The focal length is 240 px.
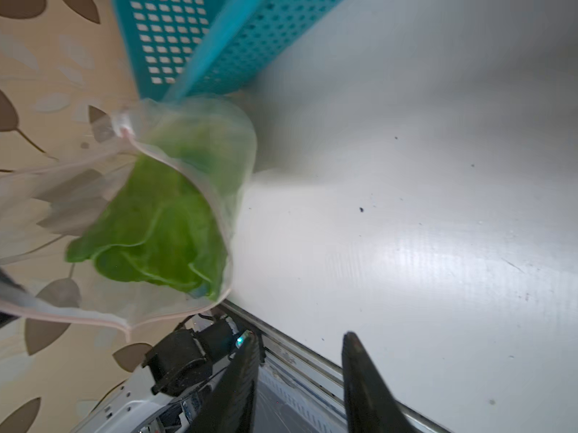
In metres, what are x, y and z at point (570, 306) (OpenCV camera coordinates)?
(0.163, 0.048, 0.136)

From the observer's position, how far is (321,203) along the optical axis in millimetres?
252

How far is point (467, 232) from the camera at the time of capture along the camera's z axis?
6.43 inches

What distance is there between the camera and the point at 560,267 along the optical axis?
0.441 ft

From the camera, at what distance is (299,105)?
239 millimetres

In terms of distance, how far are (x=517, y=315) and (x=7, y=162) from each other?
84.0 cm

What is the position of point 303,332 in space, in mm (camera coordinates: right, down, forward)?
(21, 148, 335)

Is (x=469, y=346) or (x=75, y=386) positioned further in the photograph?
(x=75, y=386)

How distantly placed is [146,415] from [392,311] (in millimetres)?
414

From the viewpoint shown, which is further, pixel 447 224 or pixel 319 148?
pixel 319 148

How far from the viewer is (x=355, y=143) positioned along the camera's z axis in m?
0.206

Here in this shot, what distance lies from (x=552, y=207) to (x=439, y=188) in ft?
0.189

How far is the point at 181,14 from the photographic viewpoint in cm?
29.5

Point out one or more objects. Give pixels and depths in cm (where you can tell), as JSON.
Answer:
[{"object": "green chinese cabbage", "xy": [158, 232], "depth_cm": 15.8}, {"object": "clear zipper bag", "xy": [191, 123]}]

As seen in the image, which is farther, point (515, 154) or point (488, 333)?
point (488, 333)

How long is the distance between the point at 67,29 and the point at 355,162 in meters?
0.763

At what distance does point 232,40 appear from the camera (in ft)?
0.545

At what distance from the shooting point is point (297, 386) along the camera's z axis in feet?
1.236
